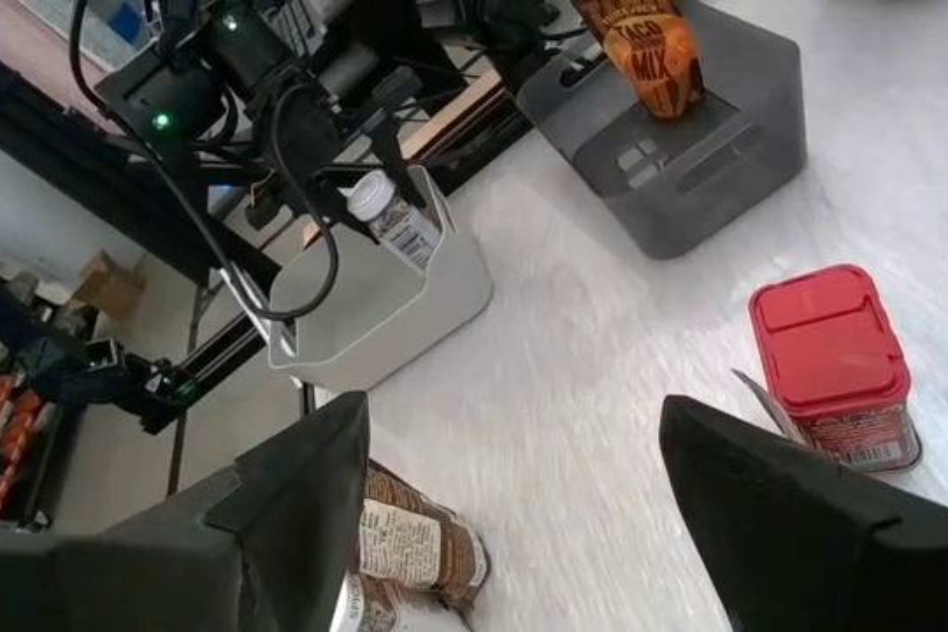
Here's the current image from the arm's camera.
The left/right displacement of the pale tray at (422, 308) relative to the tool tip is 4.6 centimeters to the left.
The axial distance from the jaws to the pale tray at (422, 308) is 33.8 centimeters.
